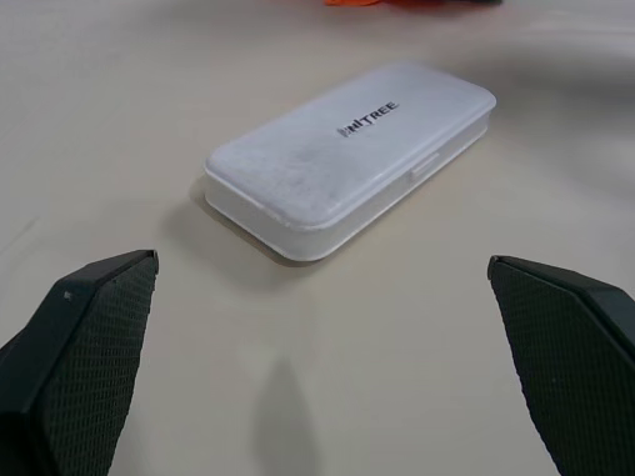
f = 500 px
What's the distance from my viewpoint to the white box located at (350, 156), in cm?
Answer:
23.1 centimetres
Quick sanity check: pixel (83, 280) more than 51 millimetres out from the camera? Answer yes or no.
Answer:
yes
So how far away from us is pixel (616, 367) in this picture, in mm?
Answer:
67 millimetres
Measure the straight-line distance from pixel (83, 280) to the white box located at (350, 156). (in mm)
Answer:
171 millimetres
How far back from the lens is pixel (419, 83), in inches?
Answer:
11.4 inches
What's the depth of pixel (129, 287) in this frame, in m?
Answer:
0.086 metres
